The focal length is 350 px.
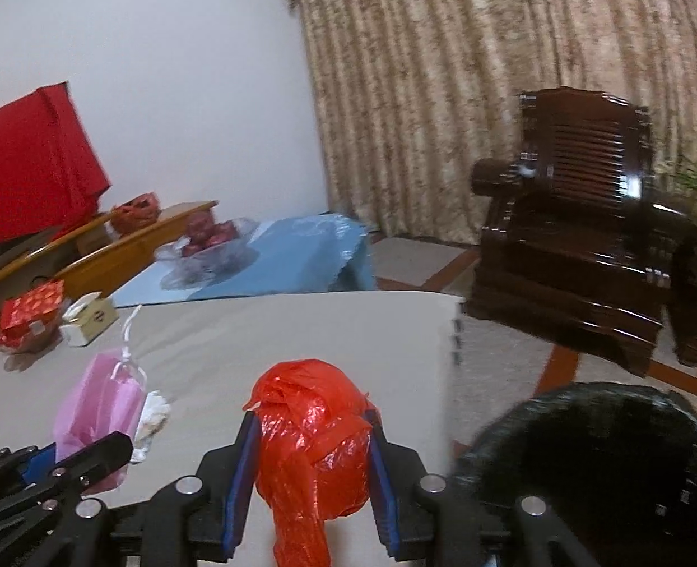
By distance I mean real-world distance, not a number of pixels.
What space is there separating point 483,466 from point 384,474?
0.191m

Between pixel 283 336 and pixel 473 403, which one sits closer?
pixel 283 336

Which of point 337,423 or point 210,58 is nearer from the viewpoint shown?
point 337,423

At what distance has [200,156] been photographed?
1.810 m

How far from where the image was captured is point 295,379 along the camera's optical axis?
116mm

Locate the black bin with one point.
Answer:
[607, 510]

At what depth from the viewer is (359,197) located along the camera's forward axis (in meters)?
2.536

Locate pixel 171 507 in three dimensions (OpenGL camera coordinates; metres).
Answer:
(-0.039, -0.050, -0.058)

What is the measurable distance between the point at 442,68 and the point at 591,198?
114.3cm

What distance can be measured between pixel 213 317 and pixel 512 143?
1.827 meters

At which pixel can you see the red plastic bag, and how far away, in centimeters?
[312,454], 9.1 centimeters

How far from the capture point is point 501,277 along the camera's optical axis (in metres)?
1.219

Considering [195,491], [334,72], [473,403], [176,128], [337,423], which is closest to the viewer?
[195,491]

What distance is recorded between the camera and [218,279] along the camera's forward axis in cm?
74.0

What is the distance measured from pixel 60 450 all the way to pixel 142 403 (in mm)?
64

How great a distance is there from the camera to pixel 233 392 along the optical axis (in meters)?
0.385

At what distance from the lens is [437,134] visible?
1.986 meters

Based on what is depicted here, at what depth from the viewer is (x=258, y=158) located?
2142 mm

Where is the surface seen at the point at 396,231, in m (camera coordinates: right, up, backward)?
(0.347, 0.374, -2.454)
